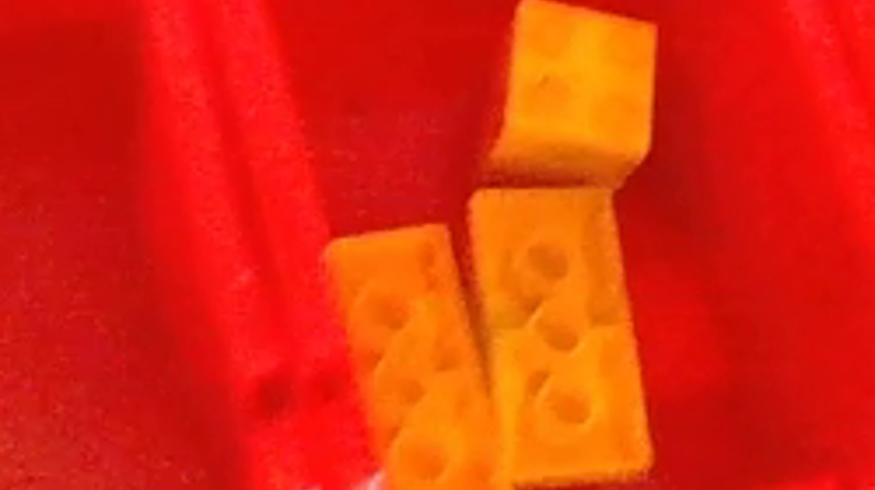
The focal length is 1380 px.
Operator: What's the range from the camera to the yellow lego at pixel (544, 246), in centimeters? Round it.
Robot: 30 cm
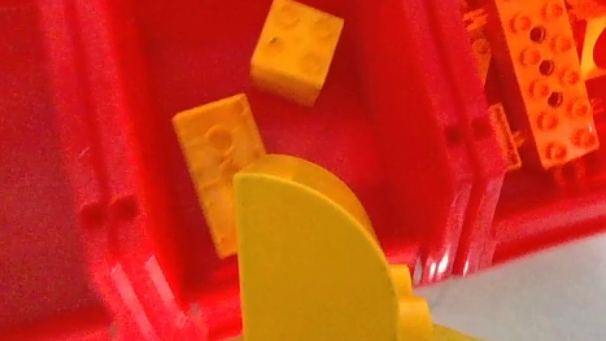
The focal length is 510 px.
Operator: What's the range from the camera to the yellow lego at pixel (299, 36), in centimeters? Round it.
Robot: 21 cm
